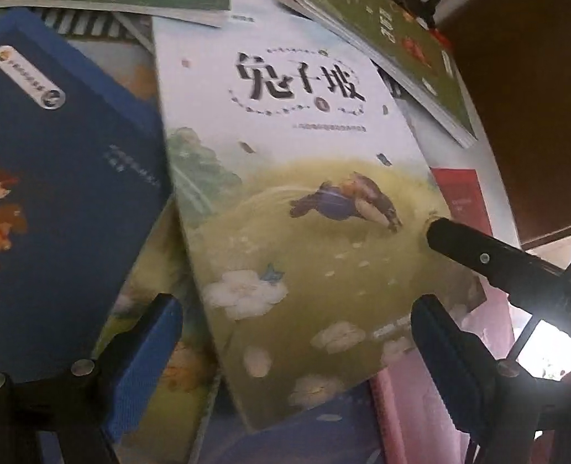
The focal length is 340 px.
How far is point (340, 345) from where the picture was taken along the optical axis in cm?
13.6

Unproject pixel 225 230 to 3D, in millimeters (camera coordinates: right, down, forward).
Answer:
(-23, 0, 129)

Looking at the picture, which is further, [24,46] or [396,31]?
[396,31]

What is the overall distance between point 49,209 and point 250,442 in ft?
0.388

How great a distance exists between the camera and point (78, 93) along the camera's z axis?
121 mm

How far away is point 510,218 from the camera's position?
0.309 meters

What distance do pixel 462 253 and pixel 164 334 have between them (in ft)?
0.468

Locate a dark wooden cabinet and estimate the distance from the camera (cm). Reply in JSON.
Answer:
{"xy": [553, 103], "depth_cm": 28.5}

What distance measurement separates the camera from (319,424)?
5.30 inches

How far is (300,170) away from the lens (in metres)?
0.156

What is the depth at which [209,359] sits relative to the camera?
0.121 m

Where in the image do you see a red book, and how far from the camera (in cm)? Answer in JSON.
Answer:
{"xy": [464, 197], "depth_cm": 23.3}

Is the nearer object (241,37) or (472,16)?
(241,37)

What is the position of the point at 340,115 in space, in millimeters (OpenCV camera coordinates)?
(31, -66, 184)

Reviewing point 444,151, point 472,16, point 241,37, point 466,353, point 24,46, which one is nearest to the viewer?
point 466,353

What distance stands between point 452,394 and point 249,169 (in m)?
0.114

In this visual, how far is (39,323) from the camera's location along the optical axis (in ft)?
0.309

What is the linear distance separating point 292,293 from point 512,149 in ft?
1.214

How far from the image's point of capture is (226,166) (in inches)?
5.45
